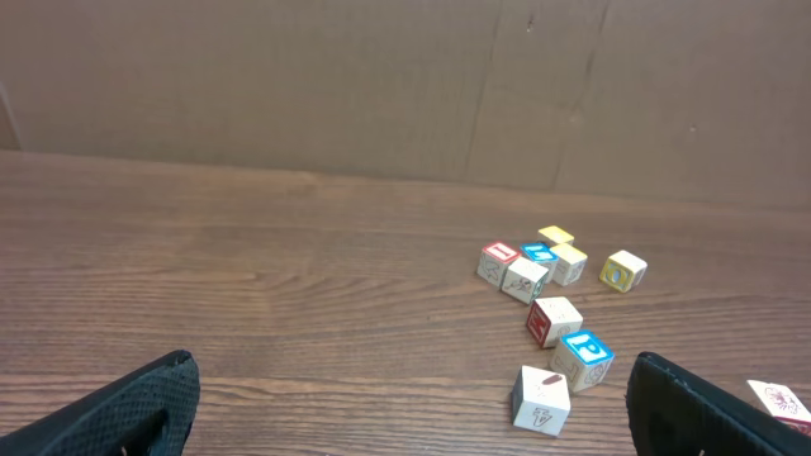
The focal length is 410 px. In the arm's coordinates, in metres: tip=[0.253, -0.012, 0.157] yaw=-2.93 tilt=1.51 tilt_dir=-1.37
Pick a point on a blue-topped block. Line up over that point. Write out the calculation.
Blue-topped block: at (583, 359)
Where the gripper would land: below the picture
Offset right in the picture ≈ 0.146 m
Offset up in the picture ≈ 0.146 m
Picture right, in the arm's axes = (cos(yaw), sin(yaw)) = (cos(-2.93), sin(-2.93)) = (-0.978, -0.210)
Picture up, in the arm's axes = (-sin(yaw), cos(yaw)) = (0.210, -0.978)
Move = offset right × picture right + offset up × picture up = 0.146 × (-0.978, -0.210) + 0.146 × (0.210, -0.978) = (-0.112, -0.173) m
New position = tip + move = (0.253, -0.012) + (-0.112, -0.173) = (0.141, -0.185) m
Length of the move = √((-0.112)² + (-0.173)²) = 0.206 m
Lined up before moving (within 0.02 m)? 0.206 ≥ 0.02, so no
